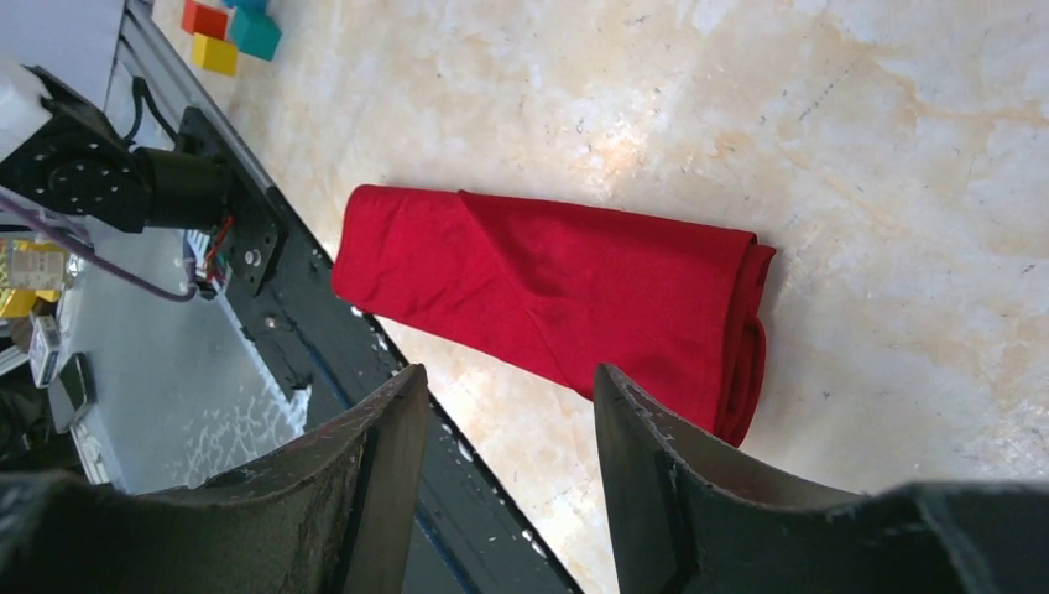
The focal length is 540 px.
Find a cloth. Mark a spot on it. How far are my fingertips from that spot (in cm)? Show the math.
Where the fingertips would meet: at (510, 374), depth ≈ 14.9 cm
Cloth: at (569, 287), depth ≈ 24.1 cm
Ahead = object depth - fingertip depth = 24.1 - 14.9 = 9.2 cm
Right of the fingertips ≈ 2.4 cm
Down from the fingertips ≈ -2.6 cm
Distance = √(ahead² + right² + down²) = √(9.2² + 2.4² + (-2.6)²) = 9.9 cm
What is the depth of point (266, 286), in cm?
42.6
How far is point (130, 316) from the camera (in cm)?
60.8
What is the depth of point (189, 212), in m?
0.420
